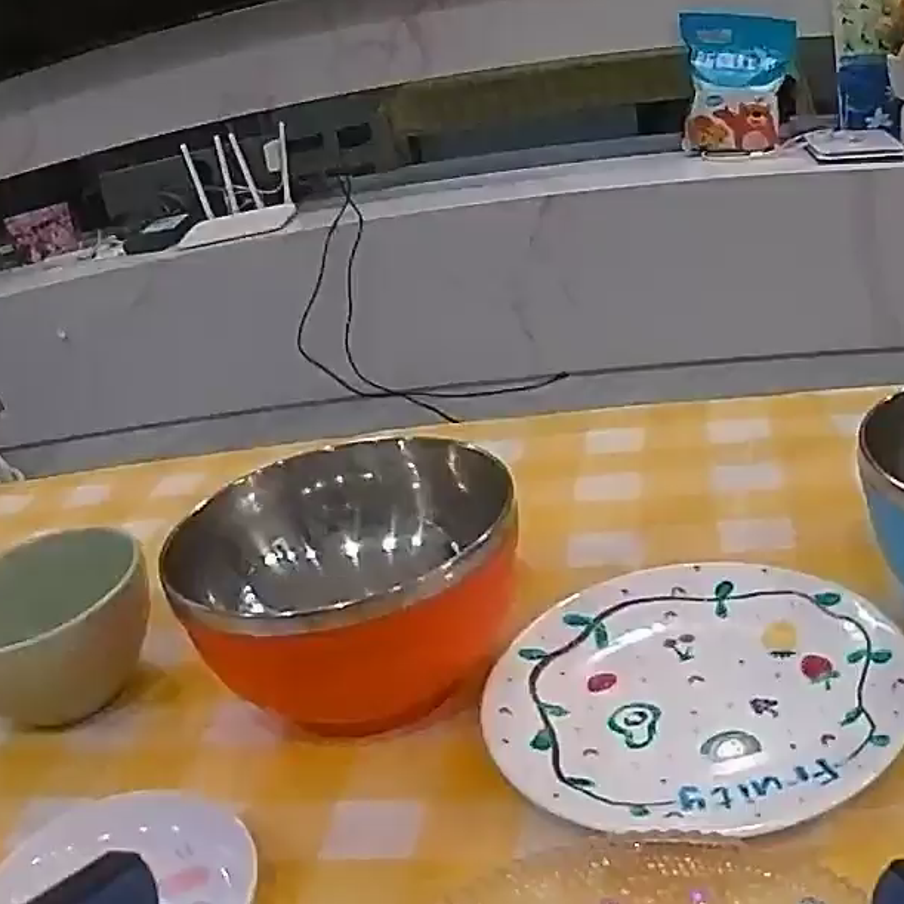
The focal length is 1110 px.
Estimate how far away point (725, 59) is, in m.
1.660
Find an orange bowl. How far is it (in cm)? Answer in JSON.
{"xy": [407, 596], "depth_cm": 33.4}
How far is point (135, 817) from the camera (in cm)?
35.2
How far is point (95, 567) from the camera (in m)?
0.450
